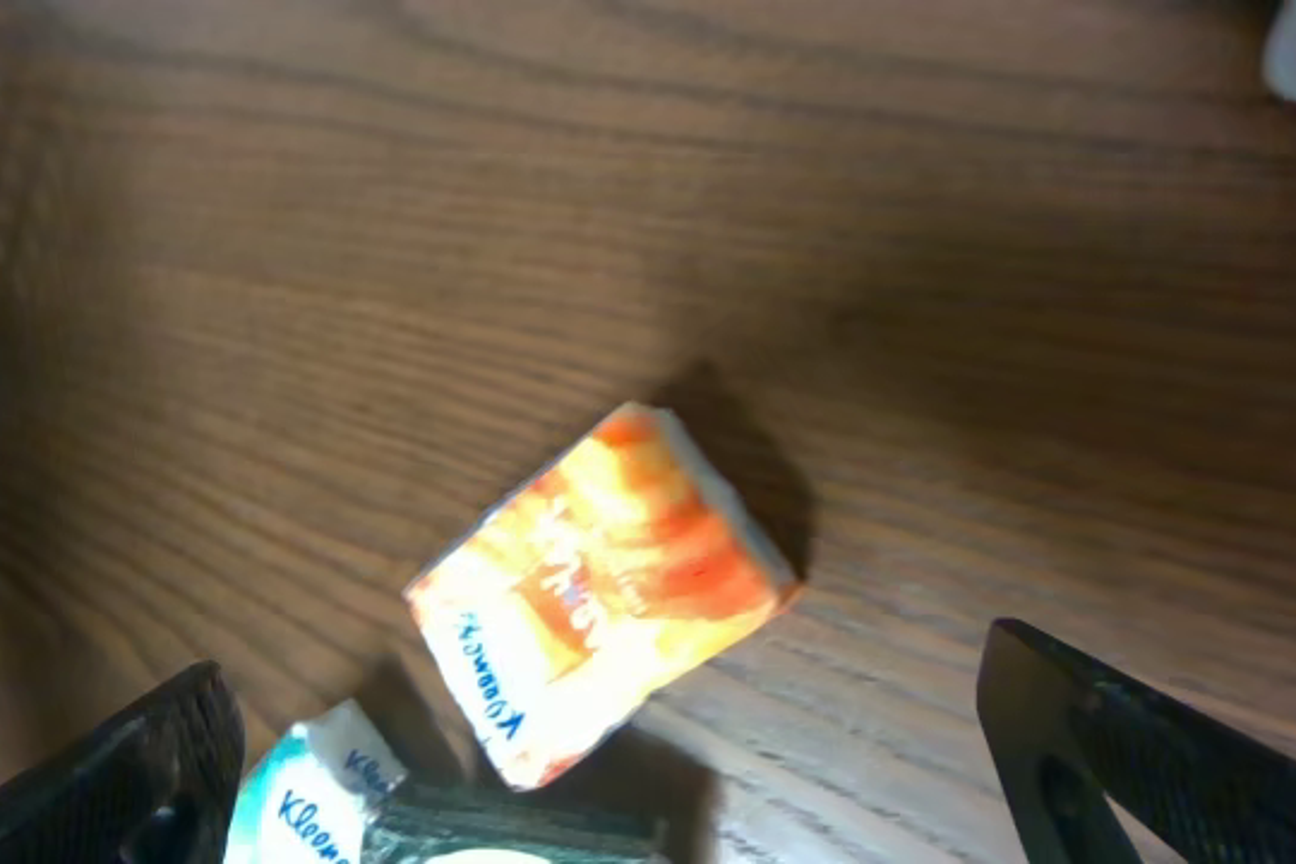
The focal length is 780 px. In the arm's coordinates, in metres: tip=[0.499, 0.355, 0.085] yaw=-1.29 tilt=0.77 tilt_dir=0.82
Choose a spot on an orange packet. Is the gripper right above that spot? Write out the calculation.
Orange packet: at (618, 574)
Where the gripper would land: (763, 661)
Gap right in the image ≈ -0.020 m
Gap up in the image ≈ 0.017 m
Image right, in the arm's axes = (cos(yaw), sin(yaw)) = (cos(-1.29), sin(-1.29)) = (0.277, -0.961)
Image up, in the arm's axes = (-sin(yaw), cos(yaw)) = (0.961, 0.277)
Move = gap right * image right + gap up * image up = -0.020 * (0.277, -0.961) + 0.017 * (0.961, 0.277) = (0.011, 0.024) m
New position = tip + move = (0.499, 0.355) + (0.011, 0.024) = (0.510, 0.379) m
Distance to move = sqrt(0.011^2 + 0.024^2) = 0.026 m
Lined up (within 0.02 m)? 0.026 >= 0.02, so no
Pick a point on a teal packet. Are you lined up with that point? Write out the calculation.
Teal packet: at (330, 771)
Where the gripper would land: (763, 661)
Gap right in the image ≈ -0.099 m
Gap up in the image ≈ -0.029 m
Image right, in the arm's axes = (cos(yaw), sin(yaw)) = (cos(-1.29), sin(-1.29)) = (0.277, -0.961)
Image up, in the arm's axes = (-sin(yaw), cos(yaw)) = (0.961, 0.277)
Move = gap right * image right + gap up * image up = -0.099 * (0.277, -0.961) + (-0.029) * (0.961, 0.277) = (-0.055, 0.087) m
New position = tip + move = (0.499, 0.355) + (-0.055, 0.087) = (0.444, 0.442) m
Distance to move = sqrt((-0.055)^2 + 0.087^2) = 0.103 m
Lined up (within 0.02 m)? 0.103 >= 0.02, so no
